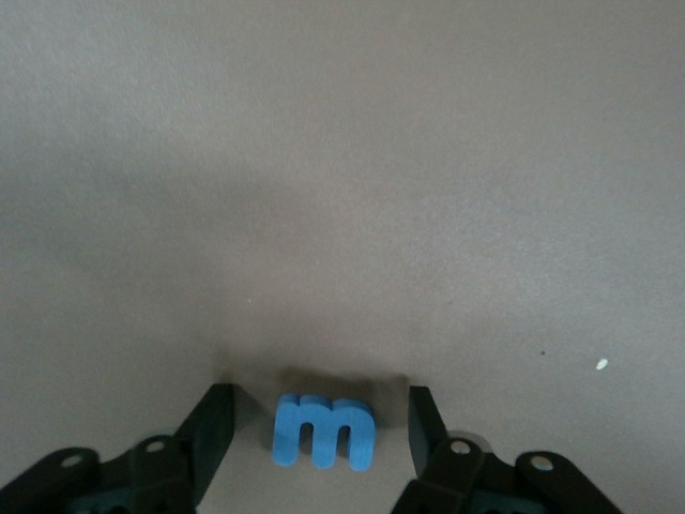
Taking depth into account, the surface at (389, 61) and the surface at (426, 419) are 119 mm apart.
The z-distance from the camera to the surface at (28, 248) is 139 mm.
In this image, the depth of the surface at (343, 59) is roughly 141 mm.
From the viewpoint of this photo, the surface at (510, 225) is 150 mm away.
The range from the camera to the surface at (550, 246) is 152 mm.
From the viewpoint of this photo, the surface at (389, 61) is 142 mm away.
